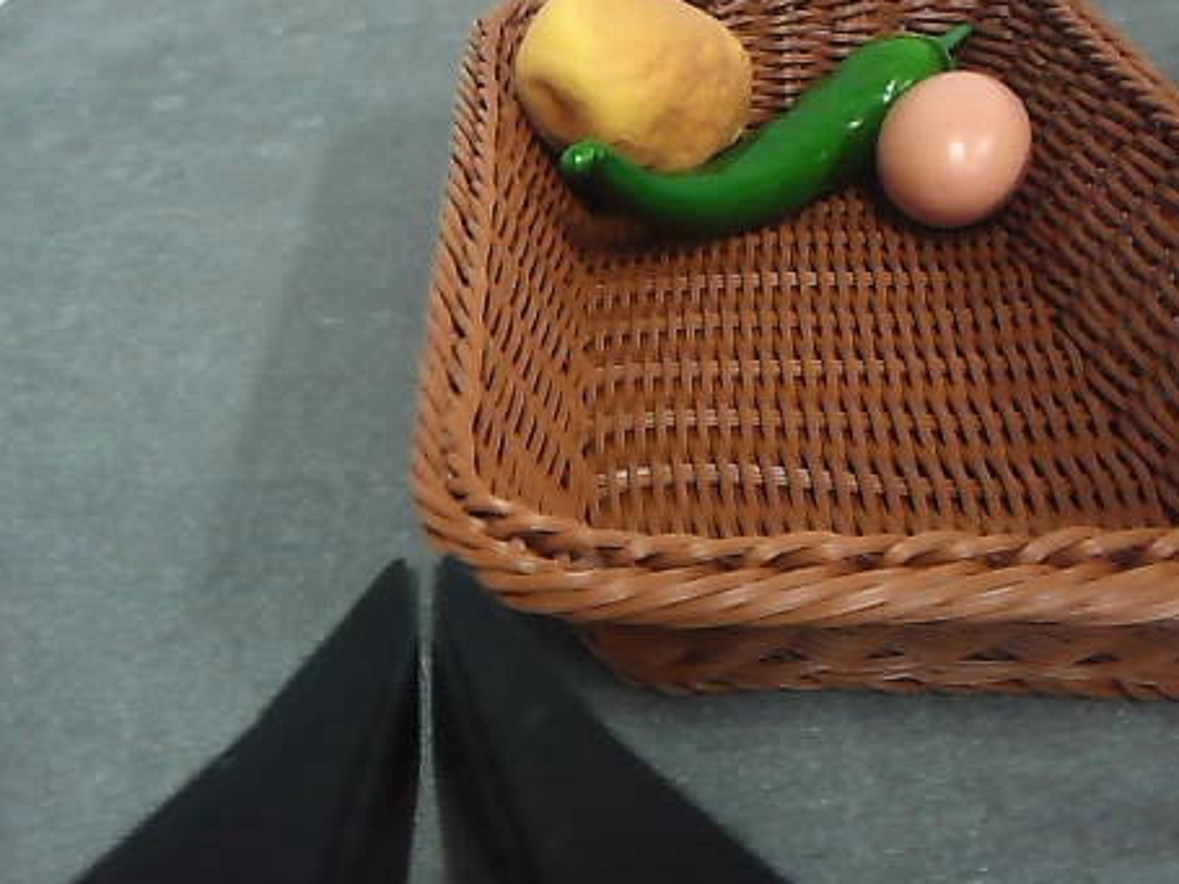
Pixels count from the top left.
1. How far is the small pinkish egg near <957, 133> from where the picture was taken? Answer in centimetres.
34.6 cm
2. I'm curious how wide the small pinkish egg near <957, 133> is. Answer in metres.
0.042 m
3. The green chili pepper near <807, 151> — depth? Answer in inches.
14.5 in
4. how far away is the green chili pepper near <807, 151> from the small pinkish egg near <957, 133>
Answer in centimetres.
4.3 cm
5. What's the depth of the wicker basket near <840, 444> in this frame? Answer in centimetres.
29.4 cm
